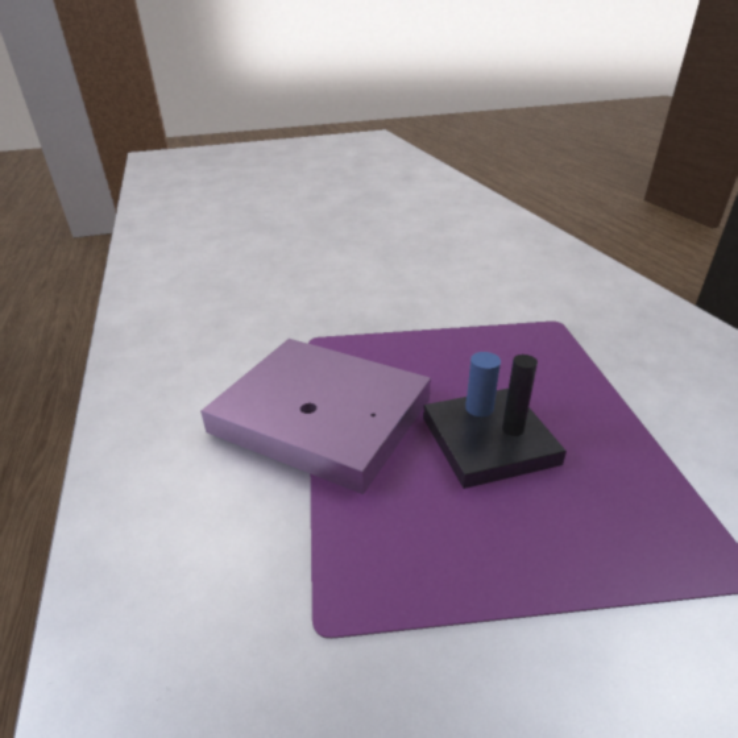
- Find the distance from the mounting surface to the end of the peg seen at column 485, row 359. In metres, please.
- 0.045 metres
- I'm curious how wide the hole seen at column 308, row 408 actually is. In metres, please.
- 0.013 metres
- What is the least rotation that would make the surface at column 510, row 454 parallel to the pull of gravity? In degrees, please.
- 90 deg
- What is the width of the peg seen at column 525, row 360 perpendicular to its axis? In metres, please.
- 0.016 metres
